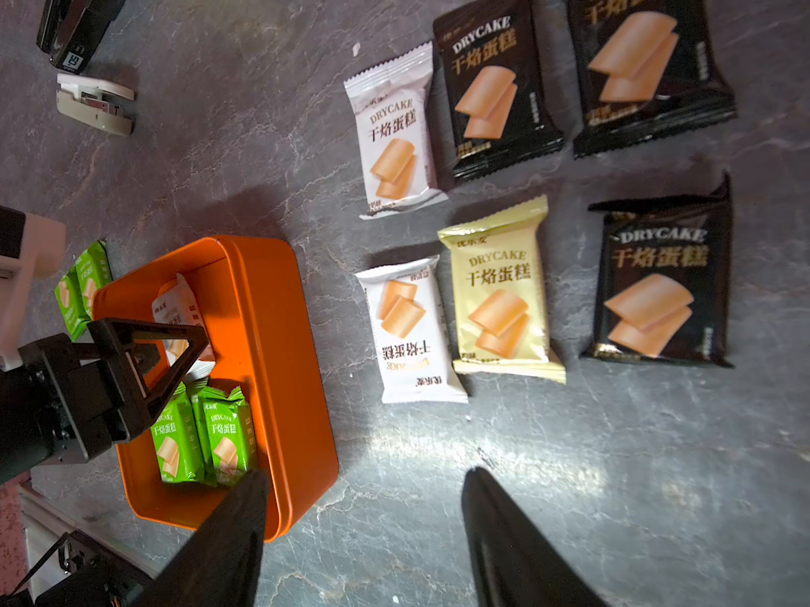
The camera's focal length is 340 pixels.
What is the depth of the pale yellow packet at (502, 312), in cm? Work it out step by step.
Real size ≈ 7.8 cm
Opposite edges: (492, 215), (509, 373)
Size in pixels = √((509 − 492)² + (373 − 215)²) = 159 px
Distance from the camera = focal length × real size ÷ size in pixels = 340 × 7.8 ÷ 159 = 16.7 cm
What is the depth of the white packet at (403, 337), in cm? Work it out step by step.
Real size ≈ 4.5 cm
Opposite edges: (375, 344), (445, 329)
Size in pixels = √((445 − 375)² + (344 − 329)²) = 72 px
Distance from the camera = focal length × real size ÷ size in pixels = 340 × 4.5 ÷ 72 = 21.2 cm
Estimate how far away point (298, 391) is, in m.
0.234
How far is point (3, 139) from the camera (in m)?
0.519
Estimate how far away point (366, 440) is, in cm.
24.3
